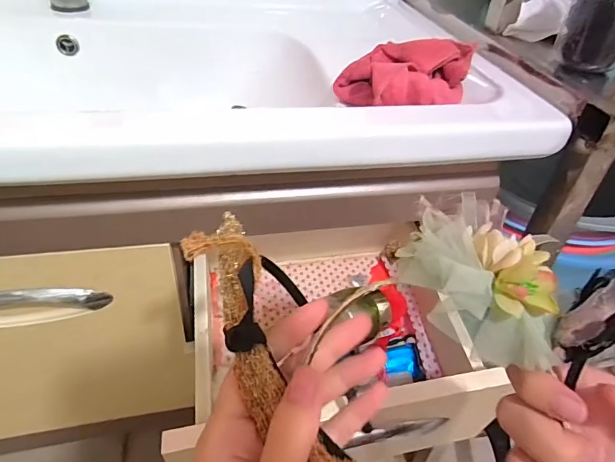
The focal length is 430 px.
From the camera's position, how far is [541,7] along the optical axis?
1.511 ft

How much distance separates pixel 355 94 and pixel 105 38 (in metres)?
0.43

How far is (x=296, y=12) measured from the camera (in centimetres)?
70.6

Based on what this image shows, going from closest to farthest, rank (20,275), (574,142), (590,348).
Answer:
(590,348) < (574,142) < (20,275)

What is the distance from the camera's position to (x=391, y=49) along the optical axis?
1.430 ft

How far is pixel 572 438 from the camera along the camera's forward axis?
0.607 feet

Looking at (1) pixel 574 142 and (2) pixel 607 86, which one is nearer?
(1) pixel 574 142

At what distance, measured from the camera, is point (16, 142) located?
562 mm

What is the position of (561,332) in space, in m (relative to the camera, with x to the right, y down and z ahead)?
(0.110, 0.044, 0.182)

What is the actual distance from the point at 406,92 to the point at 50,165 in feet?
1.57

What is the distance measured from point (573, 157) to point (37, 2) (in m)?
0.69

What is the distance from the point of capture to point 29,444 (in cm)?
59.2

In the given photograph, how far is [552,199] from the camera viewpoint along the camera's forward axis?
42.6cm

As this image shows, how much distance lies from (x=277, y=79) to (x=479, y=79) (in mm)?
297

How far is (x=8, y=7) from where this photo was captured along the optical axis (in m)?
0.57

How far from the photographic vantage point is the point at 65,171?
1.947ft

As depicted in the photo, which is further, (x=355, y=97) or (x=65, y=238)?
(x=65, y=238)

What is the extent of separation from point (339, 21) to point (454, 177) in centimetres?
37.9

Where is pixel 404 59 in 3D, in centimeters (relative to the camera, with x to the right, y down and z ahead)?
(9.9, -17.4, 42.3)

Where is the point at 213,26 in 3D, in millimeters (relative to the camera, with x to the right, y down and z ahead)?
(-152, -334, 693)

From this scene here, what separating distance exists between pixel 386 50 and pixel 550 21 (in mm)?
200

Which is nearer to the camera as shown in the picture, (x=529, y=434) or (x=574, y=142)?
(x=529, y=434)

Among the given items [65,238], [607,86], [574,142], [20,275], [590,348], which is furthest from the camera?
[65,238]
